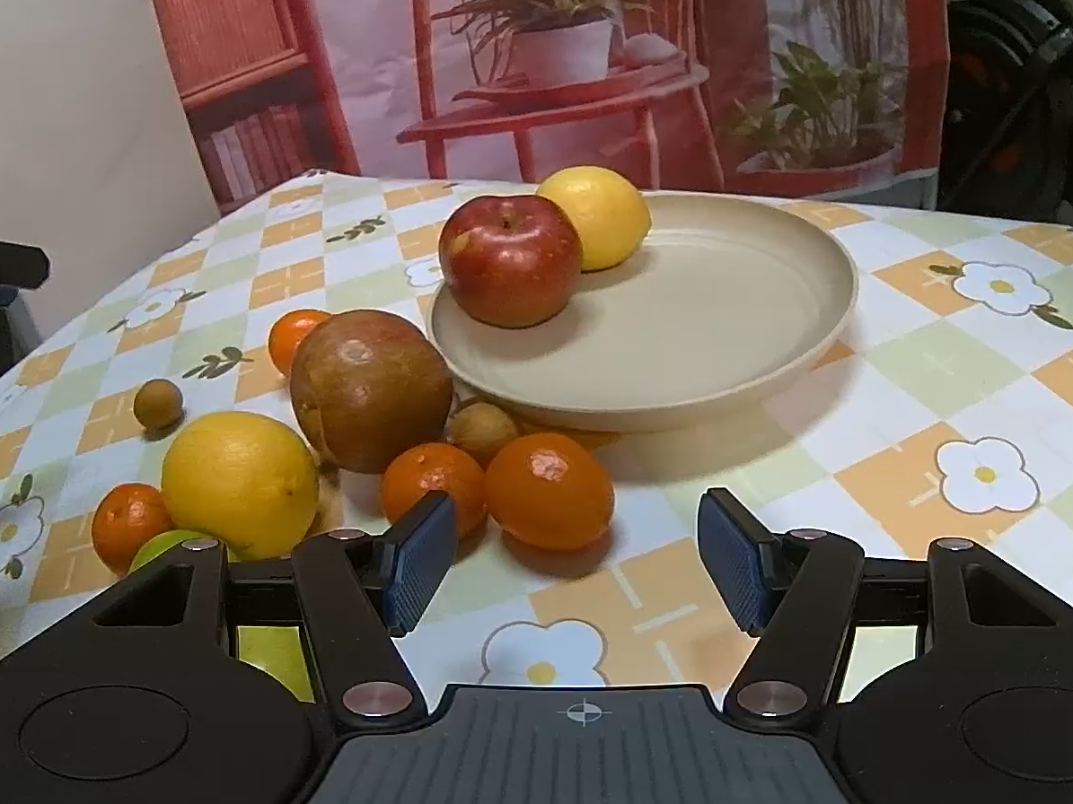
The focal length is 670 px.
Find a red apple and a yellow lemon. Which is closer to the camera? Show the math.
Red apple: at (509, 255), depth ≈ 29.2 cm
Yellow lemon: at (604, 205), depth ≈ 33.7 cm
Compare the depths: 29.2 < 33.7
Answer: red apple
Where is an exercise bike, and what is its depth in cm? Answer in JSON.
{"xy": [1023, 153], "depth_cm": 102.1}
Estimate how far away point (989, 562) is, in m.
0.079
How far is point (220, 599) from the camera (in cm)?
7.1
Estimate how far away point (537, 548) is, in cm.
21.9
